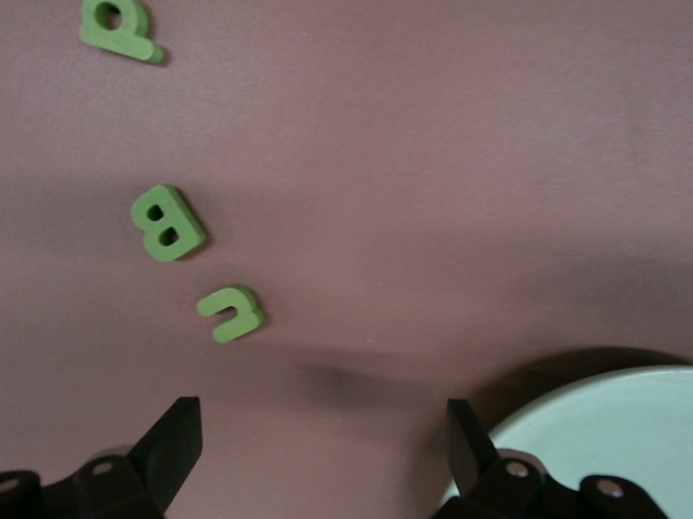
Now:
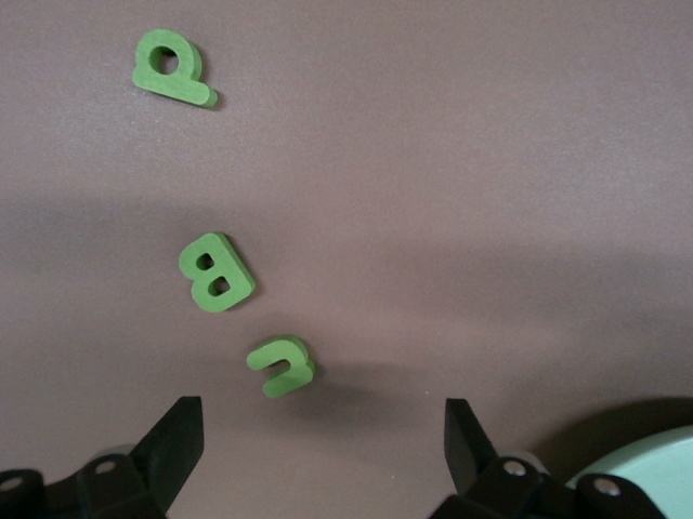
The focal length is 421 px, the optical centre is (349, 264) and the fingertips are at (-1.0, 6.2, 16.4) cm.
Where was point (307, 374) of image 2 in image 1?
[254, 321]
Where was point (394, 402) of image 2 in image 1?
[340, 349]
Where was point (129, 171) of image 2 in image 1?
[84, 126]
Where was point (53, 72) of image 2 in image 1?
[7, 30]
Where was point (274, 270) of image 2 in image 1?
[222, 222]
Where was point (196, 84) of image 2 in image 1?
[140, 40]
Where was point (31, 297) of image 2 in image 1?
out of view
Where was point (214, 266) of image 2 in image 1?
[164, 217]
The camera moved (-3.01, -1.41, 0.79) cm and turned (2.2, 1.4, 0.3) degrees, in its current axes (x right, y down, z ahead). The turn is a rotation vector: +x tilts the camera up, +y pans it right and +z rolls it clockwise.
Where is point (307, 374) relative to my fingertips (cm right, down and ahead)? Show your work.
Same point in image 1: (254, 321)
Lens distortion: small
Corrected for the turn = (254, 321) rotated by (-2.2, -1.4, -0.3) degrees = (243, 338)
Parallax in x = 243 - 307 = -64 px
Pixels from centre = 243 - 349 = -106 px
Depth = (focal length · move right - pixels from centre · move ahead) / parallax = (421 · (-3.01) - (-106) · 0.79) / (-64) = (-1267.21 - (-83.74)) / (-64) = -1183.47 / (-64) = 18.5 cm
Right of the camera = (x - centre x) · depth / focal length = (307 - 349) · 18.5 / 421 = -1.8 cm
Down from the camera = (y - centre y) · depth / focal length = (374 - 264) · 18.5 / 421 = 4.8 cm
From the fingertips = (right, down, depth) - fingertips = (-1.8, 4.8, 18.5) - (-1.0, 6.2, 16.4) = (-0.8, -1.4, 2.1) cm
Is that point where the fingertips would close? no
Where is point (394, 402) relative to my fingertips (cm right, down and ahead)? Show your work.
Same point in image 1: (340, 349)
Lens distortion: small
Corrected for the turn = (340, 349) rotated by (-2.2, -1.4, -0.3) degrees = (330, 366)
Parallax in x = 330 - 394 = -64 px
Pixels from centre = 330 - 349 = -19 px
Depth = (focal length · move right - pixels from centre · move ahead) / parallax = (421 · (-3.01) - (-19) · 0.79) / (-64) = (-1267.21 - (-15.01)) / (-64) = -1252.2 / (-64) = 19.6 cm
Right of the camera = (x - centre x) · depth / focal length = (394 - 349) · 19.6 / 421 = 2.1 cm
Down from the camera = (y - centre y) · depth / focal length = (402 - 264) · 19.6 / 421 = 6.4 cm
From the fingertips = (right, down, depth) - fingertips = (2.1, 6.4, 19.6) - (-1.0, 6.2, 16.4) = (3.1, 0.2, 3.2) cm
Is that point where the fingertips would close? no
